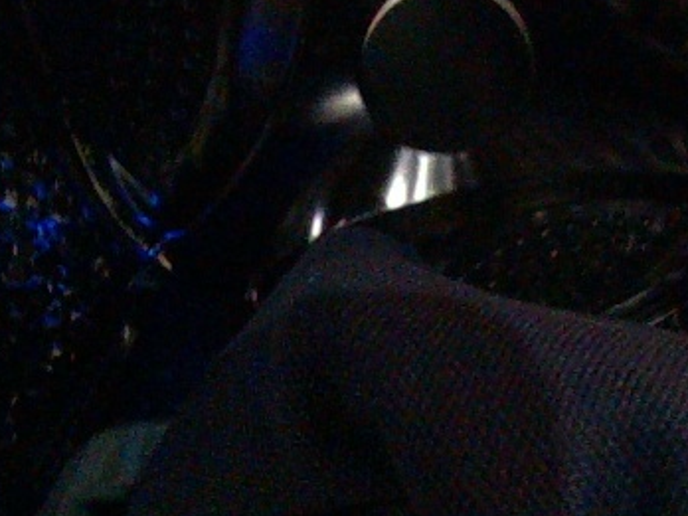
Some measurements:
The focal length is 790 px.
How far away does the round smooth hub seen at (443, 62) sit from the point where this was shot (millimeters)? 493 mm
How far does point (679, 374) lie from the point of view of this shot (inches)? 2.8 in
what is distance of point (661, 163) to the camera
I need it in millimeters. 524 mm
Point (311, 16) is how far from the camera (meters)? 0.490 m
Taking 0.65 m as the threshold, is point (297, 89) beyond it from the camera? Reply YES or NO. NO
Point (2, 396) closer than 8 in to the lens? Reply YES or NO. NO
